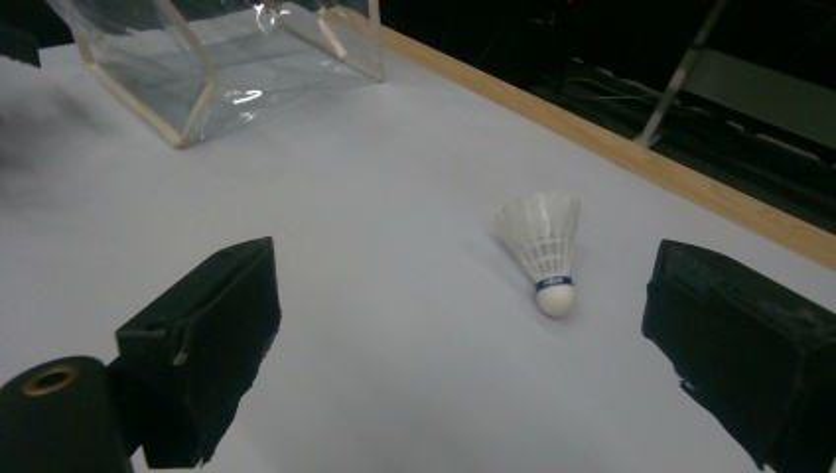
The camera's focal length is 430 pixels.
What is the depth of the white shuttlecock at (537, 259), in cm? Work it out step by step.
Real size ≈ 7.9 cm
Edges: (537, 194), (537, 308)
Apparent size = 308 - 194 = 114 px
Distance from the camera = focal length × real size / apparent size = 430 × 7.9 / 114 = 29.8 cm
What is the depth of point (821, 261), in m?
0.404
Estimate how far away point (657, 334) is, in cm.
8.5
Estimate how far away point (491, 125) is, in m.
0.465
